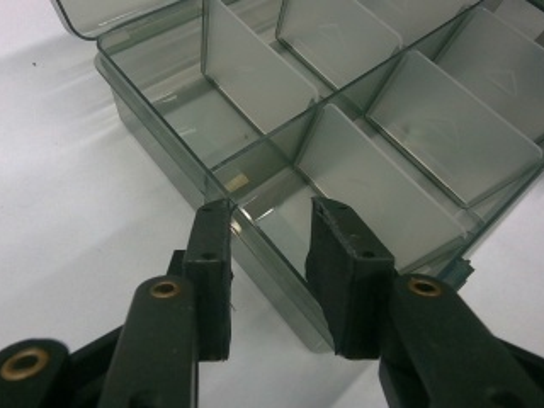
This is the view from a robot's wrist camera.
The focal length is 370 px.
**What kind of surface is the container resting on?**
It is resting on a plain, pale, flat surface.

**Quick one: depth of pixel 345,92 (millimeters)? A rough figure will do. Tell me briefly.**
The depth is 136 millimeters.

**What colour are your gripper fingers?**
My gripper fingers are black.

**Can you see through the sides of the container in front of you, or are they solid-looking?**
The sides are see-through, like tinted clear plastic.

**How much distance separates the camera from the dividers at 255,77 (millimeters)? A rough figure will do. Tell me briefly.**
147 millimeters.

**What distance is there between the dividers at 255,77 and pixel 340,48 (millimeters)? A rough figure will do. Tell me briefly.**
It's about 47 millimeters.

